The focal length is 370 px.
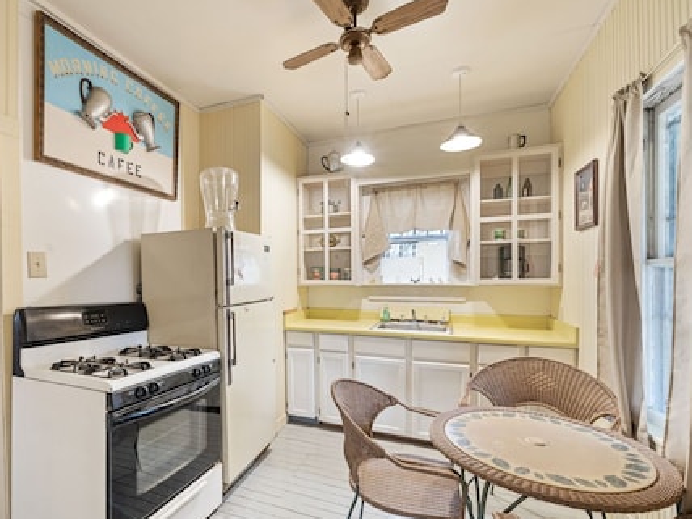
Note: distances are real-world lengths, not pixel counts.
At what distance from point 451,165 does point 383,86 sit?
41.1 inches

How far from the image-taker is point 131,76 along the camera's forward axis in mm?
2301

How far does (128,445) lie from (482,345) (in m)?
2.45

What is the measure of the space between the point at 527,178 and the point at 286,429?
301 centimetres

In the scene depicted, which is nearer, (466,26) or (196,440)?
(196,440)

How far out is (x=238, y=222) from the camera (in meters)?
2.98

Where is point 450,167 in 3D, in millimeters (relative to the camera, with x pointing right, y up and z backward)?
(888, 826, -3627)

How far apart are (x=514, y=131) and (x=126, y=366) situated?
11.7 ft

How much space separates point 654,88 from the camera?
189 cm

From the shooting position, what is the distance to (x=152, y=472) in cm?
150

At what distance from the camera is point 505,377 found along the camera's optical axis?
2.19 metres

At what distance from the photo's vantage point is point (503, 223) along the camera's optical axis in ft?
11.3

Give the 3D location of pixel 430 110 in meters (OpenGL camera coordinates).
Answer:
(0.69, 1.30, -3.50)

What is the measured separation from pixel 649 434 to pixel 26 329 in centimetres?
281

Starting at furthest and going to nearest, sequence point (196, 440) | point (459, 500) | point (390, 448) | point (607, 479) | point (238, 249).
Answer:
1. point (390, 448)
2. point (238, 249)
3. point (196, 440)
4. point (459, 500)
5. point (607, 479)

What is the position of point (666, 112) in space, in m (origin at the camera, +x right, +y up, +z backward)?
(1.39, 0.65, -1.96)

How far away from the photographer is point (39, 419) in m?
1.37

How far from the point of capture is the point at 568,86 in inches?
121

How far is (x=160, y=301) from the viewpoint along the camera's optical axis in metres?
2.20

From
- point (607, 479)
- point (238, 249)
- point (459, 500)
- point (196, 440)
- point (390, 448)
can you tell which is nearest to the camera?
point (607, 479)

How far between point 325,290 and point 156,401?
2.47 meters

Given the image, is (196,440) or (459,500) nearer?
(459,500)

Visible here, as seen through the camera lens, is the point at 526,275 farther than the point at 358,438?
Yes
